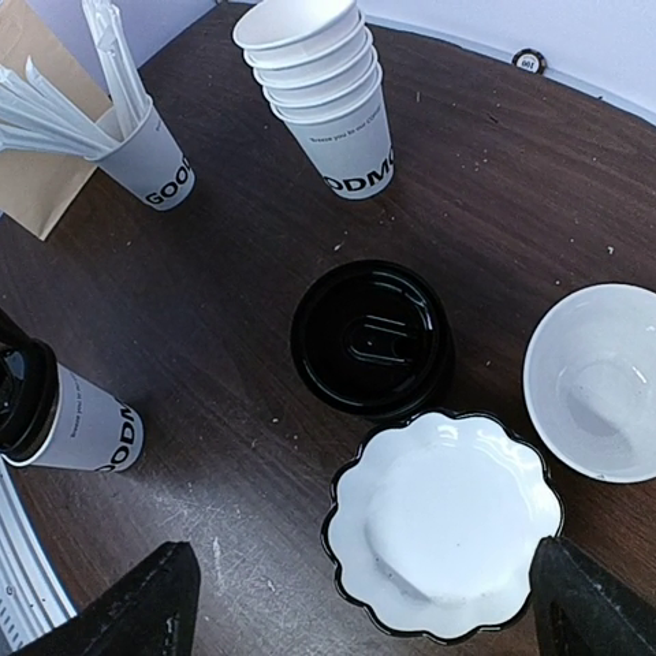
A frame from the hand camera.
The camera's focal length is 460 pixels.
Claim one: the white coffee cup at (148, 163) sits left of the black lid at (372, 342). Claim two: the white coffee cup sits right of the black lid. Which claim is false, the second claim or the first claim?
the second claim
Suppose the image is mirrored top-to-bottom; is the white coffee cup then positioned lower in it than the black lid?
yes
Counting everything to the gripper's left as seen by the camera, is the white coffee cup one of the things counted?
yes
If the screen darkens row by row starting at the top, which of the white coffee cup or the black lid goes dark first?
the white coffee cup
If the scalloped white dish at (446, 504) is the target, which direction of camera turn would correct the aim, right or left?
right
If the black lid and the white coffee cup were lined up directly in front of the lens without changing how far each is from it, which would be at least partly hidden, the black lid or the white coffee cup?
the white coffee cup
